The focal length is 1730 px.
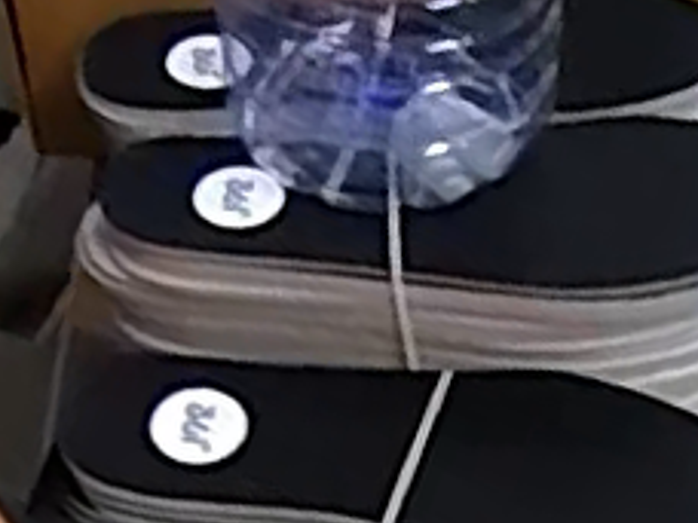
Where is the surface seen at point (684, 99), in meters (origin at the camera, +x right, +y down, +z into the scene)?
(0.108, -0.052, 0.558)

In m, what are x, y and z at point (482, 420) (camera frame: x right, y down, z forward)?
(0.040, 0.048, 0.519)

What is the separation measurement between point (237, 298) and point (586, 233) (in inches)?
4.21

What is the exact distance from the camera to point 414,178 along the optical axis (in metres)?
0.521

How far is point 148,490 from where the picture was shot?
1.625 ft

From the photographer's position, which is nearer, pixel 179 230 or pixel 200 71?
pixel 179 230

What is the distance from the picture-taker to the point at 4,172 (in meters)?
1.286

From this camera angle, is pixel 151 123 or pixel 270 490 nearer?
pixel 270 490

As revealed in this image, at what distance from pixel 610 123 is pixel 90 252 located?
168mm

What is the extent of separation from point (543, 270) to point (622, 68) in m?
0.089

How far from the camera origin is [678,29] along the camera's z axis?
575 millimetres

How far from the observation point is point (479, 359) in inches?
20.51

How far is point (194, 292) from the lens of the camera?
52.2 cm

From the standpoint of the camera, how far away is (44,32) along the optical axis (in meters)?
0.617

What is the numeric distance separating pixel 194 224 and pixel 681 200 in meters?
0.148

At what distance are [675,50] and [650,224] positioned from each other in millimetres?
75

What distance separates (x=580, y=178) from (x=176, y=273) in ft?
0.425

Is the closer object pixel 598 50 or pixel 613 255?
pixel 613 255

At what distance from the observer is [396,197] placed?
51.6 centimetres

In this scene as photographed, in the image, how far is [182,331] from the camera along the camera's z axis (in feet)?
1.761

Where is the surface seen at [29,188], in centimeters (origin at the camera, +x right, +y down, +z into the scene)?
(-23.9, -5.5, 128.4)
